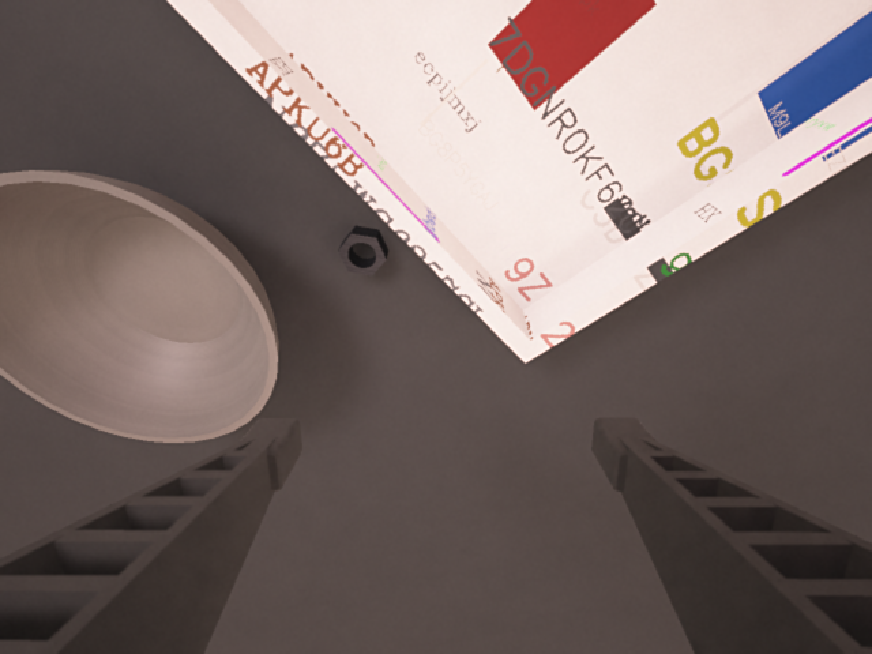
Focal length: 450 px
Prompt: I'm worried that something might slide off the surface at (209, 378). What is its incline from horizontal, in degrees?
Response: ~50°

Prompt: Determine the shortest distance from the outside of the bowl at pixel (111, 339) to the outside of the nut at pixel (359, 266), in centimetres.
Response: ~3.0 centimetres

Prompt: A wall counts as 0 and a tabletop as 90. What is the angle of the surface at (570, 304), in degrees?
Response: ~0°

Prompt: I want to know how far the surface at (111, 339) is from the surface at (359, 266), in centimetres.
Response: ~11.6 centimetres

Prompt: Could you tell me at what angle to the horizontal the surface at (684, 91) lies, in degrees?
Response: ~0°

